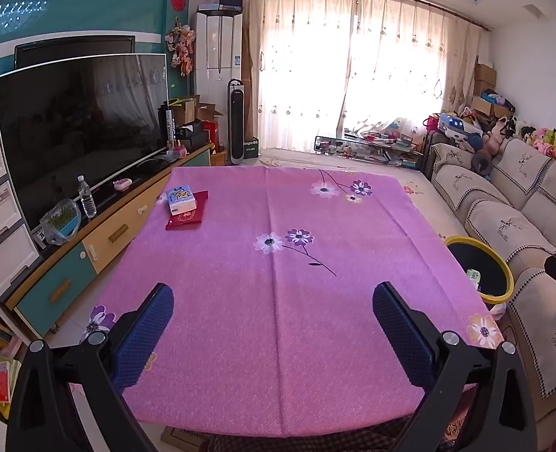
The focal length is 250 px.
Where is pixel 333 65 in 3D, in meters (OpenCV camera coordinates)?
(0.659, -1.855, 2.371)

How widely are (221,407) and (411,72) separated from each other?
3.238 m

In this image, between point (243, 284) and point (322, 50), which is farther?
point (322, 50)

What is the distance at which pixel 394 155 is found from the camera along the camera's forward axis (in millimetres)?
2477

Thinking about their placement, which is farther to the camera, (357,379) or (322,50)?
(322,50)

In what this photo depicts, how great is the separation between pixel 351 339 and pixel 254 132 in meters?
2.882

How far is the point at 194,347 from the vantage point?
9.61 inches

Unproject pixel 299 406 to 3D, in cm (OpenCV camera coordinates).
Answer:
(2.3, 17.9, 19.5)

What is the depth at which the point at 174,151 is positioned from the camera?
69.85 inches

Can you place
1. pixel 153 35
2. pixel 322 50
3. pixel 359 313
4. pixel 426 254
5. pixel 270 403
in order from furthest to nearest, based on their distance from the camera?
pixel 322 50
pixel 153 35
pixel 426 254
pixel 359 313
pixel 270 403

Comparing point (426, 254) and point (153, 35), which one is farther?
point (153, 35)

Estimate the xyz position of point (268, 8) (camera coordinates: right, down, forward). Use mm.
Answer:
(-81, -2549, 2050)

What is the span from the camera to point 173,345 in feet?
0.793

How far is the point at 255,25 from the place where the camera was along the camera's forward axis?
219.7 centimetres

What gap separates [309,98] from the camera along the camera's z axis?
2.652 metres

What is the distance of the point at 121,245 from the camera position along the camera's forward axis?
1.240 m

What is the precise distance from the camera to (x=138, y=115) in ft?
4.949

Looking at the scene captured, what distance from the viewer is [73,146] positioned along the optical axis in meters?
1.018

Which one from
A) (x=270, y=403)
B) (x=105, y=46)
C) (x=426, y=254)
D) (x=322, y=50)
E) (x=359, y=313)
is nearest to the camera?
(x=270, y=403)

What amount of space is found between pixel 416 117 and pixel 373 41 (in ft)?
3.480

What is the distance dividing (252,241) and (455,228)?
1694 millimetres

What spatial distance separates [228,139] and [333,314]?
2488 mm

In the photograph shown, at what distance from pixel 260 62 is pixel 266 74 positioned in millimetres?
179
